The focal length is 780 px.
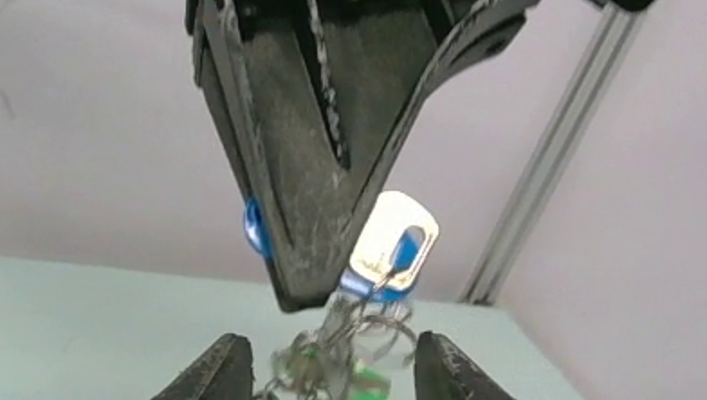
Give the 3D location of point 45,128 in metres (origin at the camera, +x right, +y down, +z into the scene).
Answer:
(-0.287, -0.066, 0.722)

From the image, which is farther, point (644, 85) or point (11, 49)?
point (644, 85)

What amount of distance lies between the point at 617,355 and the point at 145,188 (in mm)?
529

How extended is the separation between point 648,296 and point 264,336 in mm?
404

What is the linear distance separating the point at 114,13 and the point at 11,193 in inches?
7.86

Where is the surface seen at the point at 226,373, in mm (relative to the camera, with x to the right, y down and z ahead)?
(-19, 26, 116)

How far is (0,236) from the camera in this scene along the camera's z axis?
751mm

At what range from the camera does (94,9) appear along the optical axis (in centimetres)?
69.1

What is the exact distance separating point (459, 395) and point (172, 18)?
667 millimetres

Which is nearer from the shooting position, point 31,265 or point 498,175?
point 31,265

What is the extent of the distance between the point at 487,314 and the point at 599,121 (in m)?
0.262

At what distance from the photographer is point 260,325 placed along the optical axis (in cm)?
73.6

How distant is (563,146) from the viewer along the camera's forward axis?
94.1 cm

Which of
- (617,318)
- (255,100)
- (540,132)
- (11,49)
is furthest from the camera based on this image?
(540,132)

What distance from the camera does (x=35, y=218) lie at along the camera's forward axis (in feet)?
2.481

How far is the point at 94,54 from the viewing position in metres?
0.708

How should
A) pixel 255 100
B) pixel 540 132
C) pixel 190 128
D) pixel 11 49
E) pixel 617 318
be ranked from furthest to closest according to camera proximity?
pixel 540 132 > pixel 617 318 > pixel 190 128 > pixel 11 49 > pixel 255 100

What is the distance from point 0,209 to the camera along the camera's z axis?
0.739 m

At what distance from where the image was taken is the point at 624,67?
2.929 feet

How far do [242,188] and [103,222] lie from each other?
62.8 centimetres

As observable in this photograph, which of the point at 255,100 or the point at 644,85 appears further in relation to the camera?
the point at 644,85

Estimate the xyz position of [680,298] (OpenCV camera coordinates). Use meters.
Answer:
(0.328, 0.099, 0.779)

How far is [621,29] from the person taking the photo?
89.1 centimetres
